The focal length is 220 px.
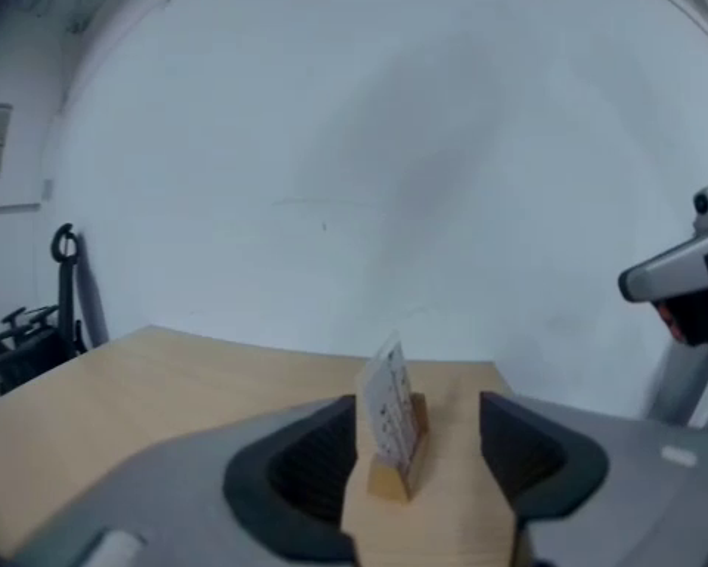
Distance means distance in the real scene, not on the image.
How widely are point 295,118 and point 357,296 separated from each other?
0.372 metres

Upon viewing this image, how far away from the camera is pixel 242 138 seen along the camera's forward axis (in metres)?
0.432

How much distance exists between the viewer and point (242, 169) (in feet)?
1.453

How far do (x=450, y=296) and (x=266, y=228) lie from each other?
38.3cm

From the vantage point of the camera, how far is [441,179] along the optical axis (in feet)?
1.126

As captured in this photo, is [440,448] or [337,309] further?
[337,309]

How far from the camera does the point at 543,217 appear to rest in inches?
11.75

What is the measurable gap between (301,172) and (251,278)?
240mm

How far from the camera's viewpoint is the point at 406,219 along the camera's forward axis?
0.371m

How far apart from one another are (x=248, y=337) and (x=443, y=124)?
1.952 ft

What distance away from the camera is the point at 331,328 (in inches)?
17.46

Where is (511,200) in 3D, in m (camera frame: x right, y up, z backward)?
(0.267, 0.152, -0.313)

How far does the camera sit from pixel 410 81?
12.75 inches

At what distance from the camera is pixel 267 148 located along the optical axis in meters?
0.420

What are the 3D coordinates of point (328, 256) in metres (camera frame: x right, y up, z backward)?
(-0.049, 0.051, -0.421)

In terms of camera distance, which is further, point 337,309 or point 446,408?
point 337,309

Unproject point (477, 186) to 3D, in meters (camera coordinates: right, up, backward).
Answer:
(0.206, 0.172, -0.328)

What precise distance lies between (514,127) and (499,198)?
14.6 cm

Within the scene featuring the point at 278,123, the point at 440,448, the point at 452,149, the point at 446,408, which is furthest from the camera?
the point at 278,123

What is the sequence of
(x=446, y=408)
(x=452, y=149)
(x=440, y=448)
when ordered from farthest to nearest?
(x=452, y=149) → (x=446, y=408) → (x=440, y=448)

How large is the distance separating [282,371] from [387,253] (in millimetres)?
288

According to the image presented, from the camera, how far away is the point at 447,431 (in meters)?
0.231

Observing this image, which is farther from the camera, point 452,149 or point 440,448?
point 452,149
